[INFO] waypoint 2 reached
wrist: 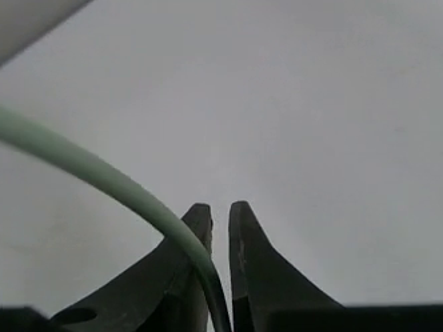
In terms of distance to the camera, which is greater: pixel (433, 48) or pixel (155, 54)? pixel (155, 54)
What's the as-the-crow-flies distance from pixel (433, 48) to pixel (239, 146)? approximately 203 mm
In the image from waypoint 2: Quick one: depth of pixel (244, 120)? approximately 525 mm
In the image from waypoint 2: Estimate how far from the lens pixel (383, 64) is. approximately 492 mm
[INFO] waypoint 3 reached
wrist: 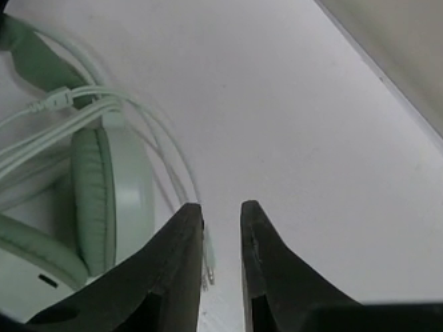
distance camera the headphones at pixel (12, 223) approximately 318 mm
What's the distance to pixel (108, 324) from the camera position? approximately 68 mm
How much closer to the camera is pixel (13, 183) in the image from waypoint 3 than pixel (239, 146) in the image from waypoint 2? 116 mm
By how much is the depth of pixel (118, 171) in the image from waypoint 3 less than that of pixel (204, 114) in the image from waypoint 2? 214 mm
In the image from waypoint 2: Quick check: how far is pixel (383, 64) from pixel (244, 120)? approximately 144 mm
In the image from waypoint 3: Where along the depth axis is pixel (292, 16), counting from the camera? approximately 516 mm
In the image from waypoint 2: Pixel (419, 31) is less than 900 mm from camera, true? yes
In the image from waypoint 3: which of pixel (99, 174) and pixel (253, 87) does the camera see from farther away pixel (253, 87)
